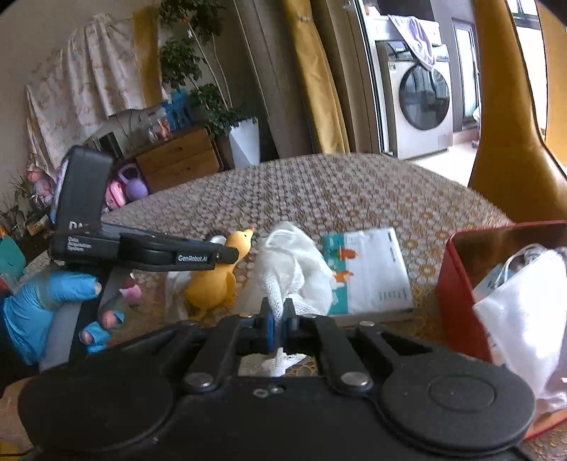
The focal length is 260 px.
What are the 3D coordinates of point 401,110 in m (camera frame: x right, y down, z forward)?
(0.774, -0.834, 1.383)

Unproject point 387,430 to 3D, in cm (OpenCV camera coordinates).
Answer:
(2.3, 4.0, 4.2)

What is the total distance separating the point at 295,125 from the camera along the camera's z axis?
155.7 cm

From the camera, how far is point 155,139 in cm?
154.8

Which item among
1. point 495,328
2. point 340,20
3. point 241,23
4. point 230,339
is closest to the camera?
point 230,339

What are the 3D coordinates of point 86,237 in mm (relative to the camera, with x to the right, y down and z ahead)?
(-110, -3, 121)

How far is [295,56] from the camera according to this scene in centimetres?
121.4

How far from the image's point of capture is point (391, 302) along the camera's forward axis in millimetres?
213

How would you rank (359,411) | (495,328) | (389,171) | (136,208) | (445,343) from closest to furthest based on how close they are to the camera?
1. (359,411)
2. (495,328)
3. (445,343)
4. (389,171)
5. (136,208)

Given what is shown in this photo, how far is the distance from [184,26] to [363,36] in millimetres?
1108

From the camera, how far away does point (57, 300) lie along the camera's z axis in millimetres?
126

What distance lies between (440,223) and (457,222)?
26 mm

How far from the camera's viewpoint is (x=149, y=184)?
157.7 centimetres

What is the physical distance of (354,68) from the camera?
46.63 inches

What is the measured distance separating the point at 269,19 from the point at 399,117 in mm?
1007

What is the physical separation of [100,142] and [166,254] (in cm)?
202.8

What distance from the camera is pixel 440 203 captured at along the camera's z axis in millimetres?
337

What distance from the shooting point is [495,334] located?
11.5cm

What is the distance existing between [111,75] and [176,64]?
0.516m

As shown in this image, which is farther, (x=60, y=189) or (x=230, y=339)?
(x=60, y=189)

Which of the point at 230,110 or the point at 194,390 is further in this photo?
the point at 230,110

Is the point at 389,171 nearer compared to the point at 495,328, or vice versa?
the point at 495,328

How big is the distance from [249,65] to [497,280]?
1.810 metres
